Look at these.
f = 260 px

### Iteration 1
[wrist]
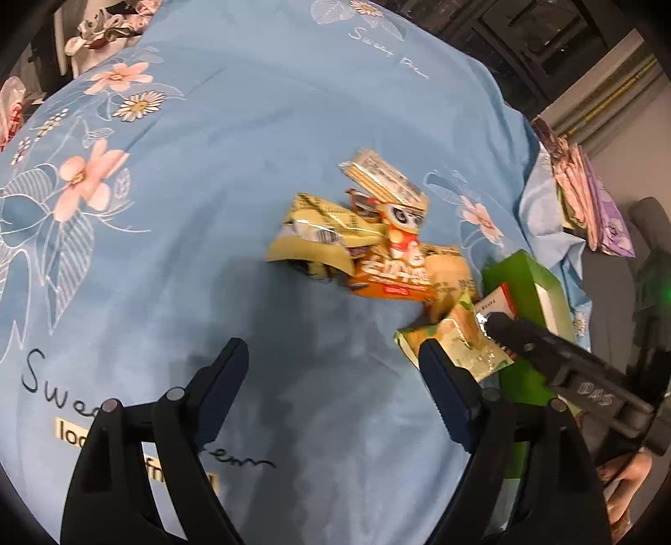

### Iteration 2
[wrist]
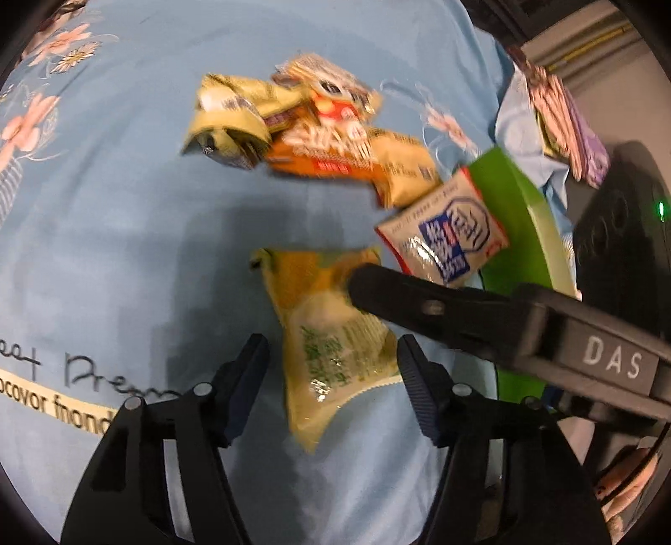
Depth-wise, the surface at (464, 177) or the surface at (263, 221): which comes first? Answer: surface at (263, 221)
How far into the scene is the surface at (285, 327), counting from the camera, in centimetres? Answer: 10.8
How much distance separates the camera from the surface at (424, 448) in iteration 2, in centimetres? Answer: 14.1
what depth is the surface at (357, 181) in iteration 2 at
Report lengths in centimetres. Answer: 18.7
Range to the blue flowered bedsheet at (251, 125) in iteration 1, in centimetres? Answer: 23.0
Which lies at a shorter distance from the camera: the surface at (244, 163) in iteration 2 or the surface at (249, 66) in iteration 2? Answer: surface at (244, 163) in iteration 2
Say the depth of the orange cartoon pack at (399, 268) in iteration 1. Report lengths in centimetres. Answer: 18.4
